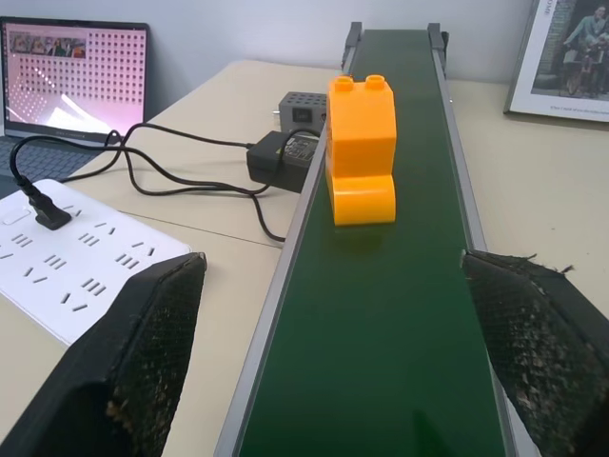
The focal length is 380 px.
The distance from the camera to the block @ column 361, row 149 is 20 cm.
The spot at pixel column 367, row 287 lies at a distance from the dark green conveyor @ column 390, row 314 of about 2 cm.
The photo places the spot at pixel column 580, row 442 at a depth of 6 cm.
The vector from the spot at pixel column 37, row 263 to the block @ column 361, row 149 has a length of 24 cm.
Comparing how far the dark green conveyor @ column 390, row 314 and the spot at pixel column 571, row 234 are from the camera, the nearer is the dark green conveyor @ column 390, row 314.
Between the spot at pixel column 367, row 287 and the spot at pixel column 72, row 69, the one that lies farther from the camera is the spot at pixel column 72, row 69.
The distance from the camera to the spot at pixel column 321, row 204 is 22 cm.
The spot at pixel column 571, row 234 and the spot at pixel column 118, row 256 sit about 34 cm from each other.
